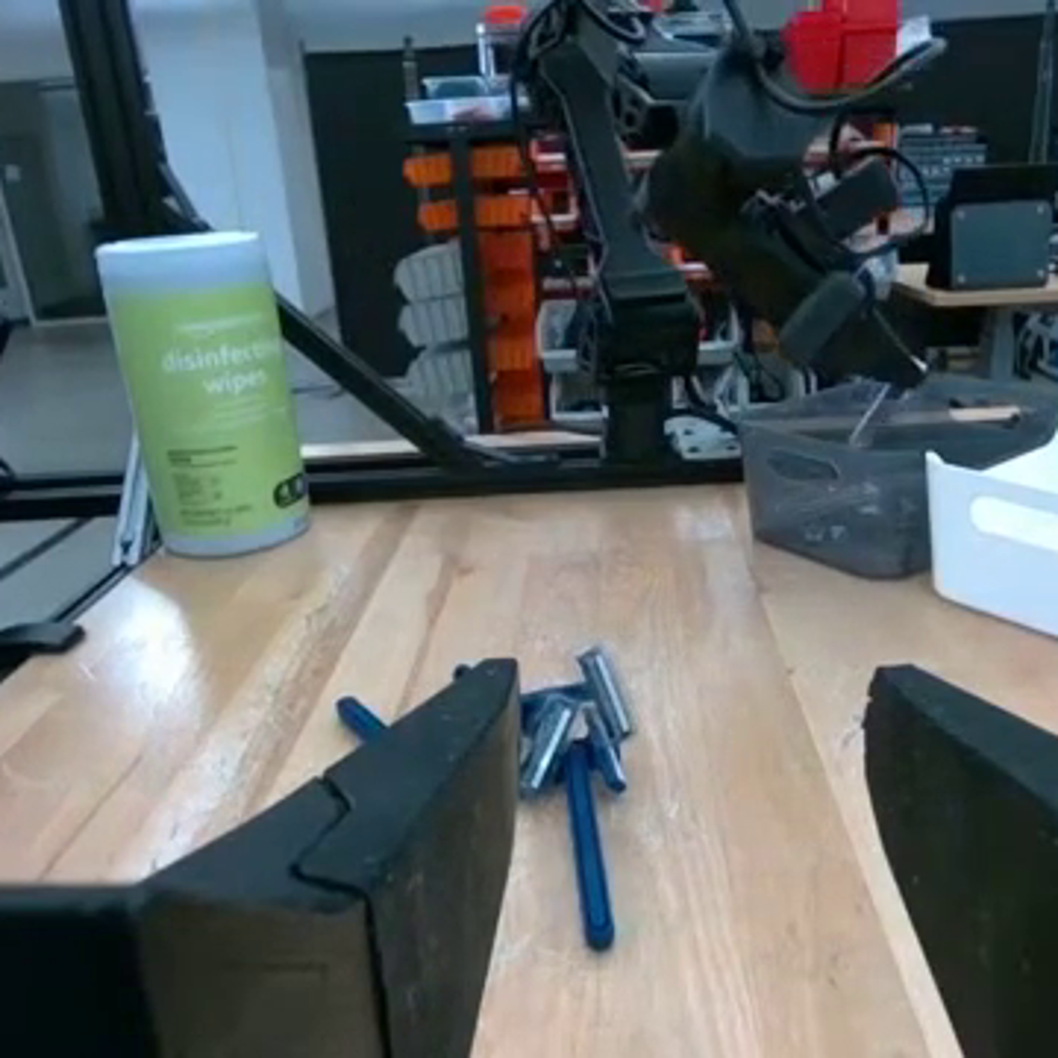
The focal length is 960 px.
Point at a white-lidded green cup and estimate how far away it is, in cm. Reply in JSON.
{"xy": [183, 280], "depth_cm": 58.7}
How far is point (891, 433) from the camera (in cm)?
63.8
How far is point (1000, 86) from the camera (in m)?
3.97
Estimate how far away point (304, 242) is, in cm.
437.7
